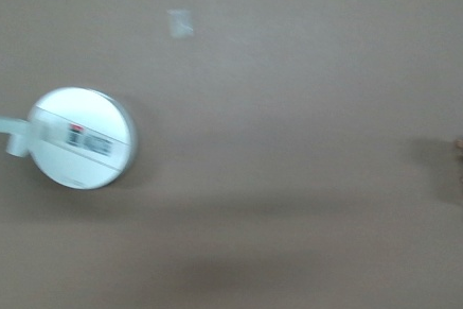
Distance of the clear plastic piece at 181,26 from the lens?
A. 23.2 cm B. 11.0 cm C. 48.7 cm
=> C. 48.7 cm
